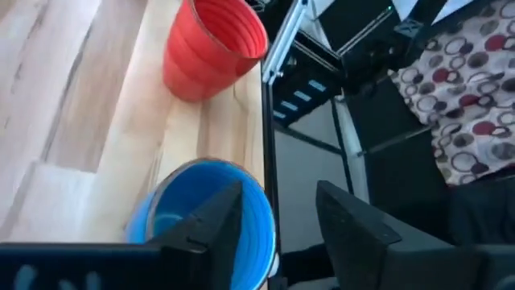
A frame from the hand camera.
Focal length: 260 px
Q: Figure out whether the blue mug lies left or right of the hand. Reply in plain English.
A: Left.
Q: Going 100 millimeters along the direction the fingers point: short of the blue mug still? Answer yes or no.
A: no
